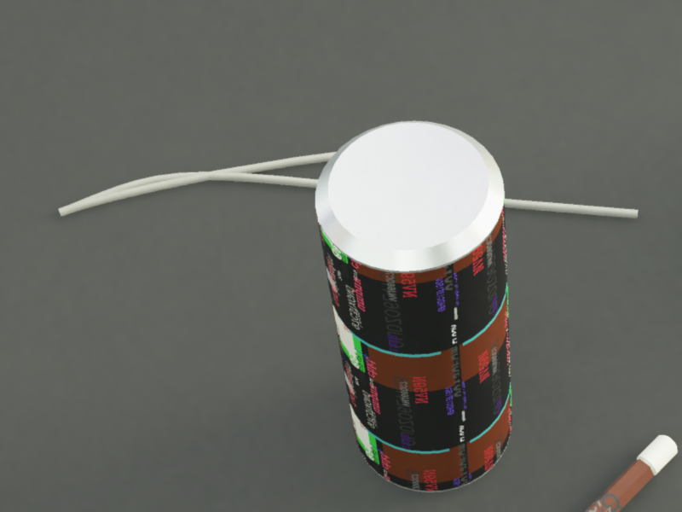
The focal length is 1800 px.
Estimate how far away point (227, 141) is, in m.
0.692
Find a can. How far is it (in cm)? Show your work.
Pixel: (420, 300)
Edges: (333, 310), (507, 303)
Span in pixels = √((507 - 333)² + (310 - 303)²) = 174 px
Physical span ≈ 5.2 cm
Distance = focal length × physical span / span in pixels = 1800 × 5.2 / 174 = 53.8 cm
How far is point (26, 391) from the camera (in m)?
0.633
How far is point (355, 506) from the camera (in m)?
0.594
